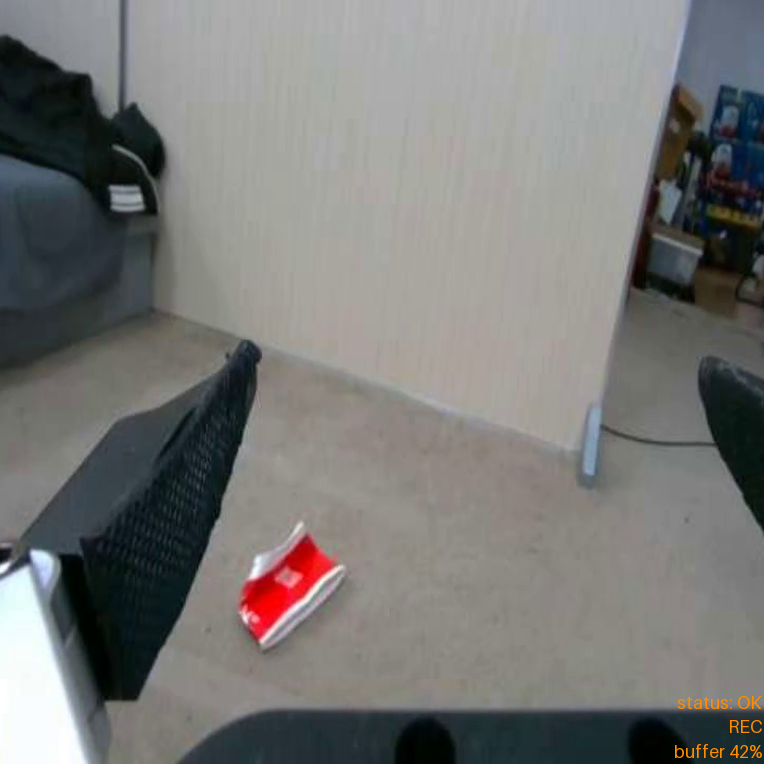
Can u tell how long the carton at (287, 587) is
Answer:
Estimated 0.141 m.
